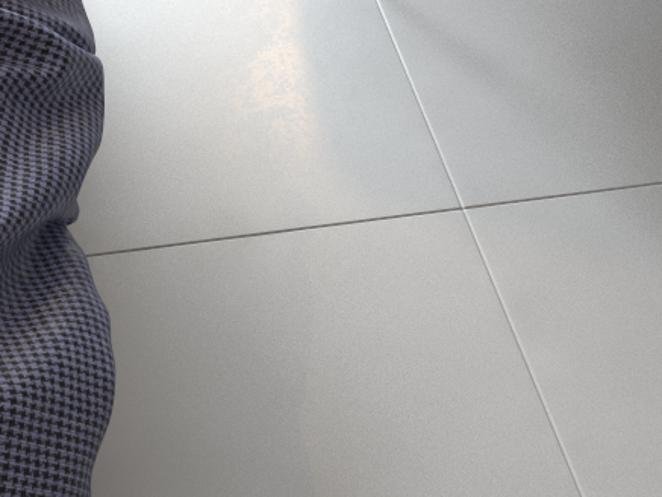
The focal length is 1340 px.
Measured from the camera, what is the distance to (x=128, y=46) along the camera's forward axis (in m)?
1.95

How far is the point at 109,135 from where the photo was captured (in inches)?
72.1

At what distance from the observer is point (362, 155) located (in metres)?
1.84

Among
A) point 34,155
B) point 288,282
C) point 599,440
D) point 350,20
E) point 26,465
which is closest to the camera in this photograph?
point 26,465

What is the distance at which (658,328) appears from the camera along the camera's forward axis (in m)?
1.70

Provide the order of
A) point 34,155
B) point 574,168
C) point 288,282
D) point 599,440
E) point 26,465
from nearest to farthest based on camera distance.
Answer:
point 26,465 → point 34,155 → point 599,440 → point 288,282 → point 574,168

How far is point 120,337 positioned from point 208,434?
166mm

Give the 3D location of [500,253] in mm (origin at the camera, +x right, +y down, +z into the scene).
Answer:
(213, 3, 1754)

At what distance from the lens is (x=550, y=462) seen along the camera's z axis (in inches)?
61.8

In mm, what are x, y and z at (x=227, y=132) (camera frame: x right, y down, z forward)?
(-142, -158, 1852)

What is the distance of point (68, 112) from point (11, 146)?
0.35 feet

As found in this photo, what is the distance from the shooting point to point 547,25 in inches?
80.5

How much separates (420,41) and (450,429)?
0.65 metres

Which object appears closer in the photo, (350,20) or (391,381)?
(391,381)

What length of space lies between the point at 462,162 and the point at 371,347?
1.10ft

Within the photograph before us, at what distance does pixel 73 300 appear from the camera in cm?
120

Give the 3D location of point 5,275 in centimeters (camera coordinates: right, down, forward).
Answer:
(-29, 2, 118)

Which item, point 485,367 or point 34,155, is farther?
point 485,367

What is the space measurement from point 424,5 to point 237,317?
25.9 inches

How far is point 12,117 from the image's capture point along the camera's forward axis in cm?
121

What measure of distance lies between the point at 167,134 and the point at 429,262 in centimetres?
40

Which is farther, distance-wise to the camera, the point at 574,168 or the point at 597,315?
the point at 574,168

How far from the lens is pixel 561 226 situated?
1791mm
